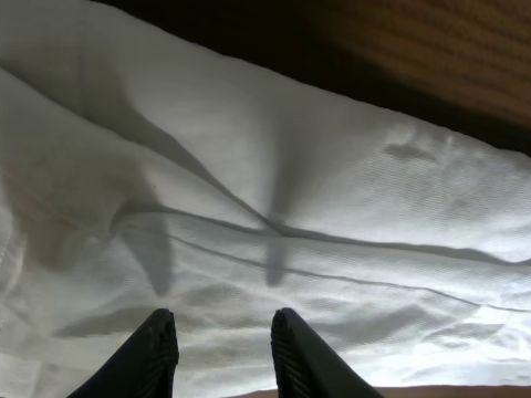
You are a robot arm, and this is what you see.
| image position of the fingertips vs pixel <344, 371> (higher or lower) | Higher. |
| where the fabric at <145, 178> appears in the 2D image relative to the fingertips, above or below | Above. |
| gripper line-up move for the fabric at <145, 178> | 1.8cm to the left and 3.9cm up. |
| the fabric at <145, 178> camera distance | 8.5cm. |
